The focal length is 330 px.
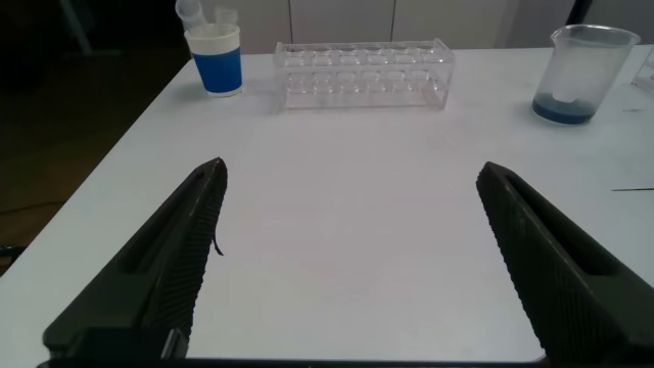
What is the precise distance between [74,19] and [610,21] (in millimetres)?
3806

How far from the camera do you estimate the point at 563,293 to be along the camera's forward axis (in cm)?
7.7

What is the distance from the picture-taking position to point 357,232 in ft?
0.97

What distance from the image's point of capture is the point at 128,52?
2941 mm

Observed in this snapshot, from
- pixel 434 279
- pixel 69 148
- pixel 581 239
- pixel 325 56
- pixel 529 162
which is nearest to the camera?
pixel 581 239

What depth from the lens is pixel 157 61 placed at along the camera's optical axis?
2.75 m

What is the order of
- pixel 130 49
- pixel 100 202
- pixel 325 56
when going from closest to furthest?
1. pixel 100 202
2. pixel 325 56
3. pixel 130 49

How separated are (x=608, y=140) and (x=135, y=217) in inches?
21.39

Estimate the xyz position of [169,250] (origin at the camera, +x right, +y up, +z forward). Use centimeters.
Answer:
(-3.6, -1.6, 7.9)

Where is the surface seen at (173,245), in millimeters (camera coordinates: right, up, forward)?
(-36, -15, 81)

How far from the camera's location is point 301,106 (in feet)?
1.56

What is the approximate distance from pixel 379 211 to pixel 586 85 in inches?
12.26

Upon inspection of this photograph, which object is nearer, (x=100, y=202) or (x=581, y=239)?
(x=581, y=239)

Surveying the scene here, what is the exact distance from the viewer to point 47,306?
0.25 meters

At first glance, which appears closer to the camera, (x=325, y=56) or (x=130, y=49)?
(x=325, y=56)

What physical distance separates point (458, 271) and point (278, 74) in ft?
1.07

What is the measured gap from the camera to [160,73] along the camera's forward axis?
2566 mm

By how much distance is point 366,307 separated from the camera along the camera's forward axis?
0.24 metres

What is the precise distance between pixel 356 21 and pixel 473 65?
83.9 centimetres

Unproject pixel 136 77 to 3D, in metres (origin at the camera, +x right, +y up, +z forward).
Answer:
(-1.424, 0.814, 2.529)

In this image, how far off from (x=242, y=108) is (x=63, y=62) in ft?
10.62

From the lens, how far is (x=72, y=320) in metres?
0.06

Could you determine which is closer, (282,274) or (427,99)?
(282,274)
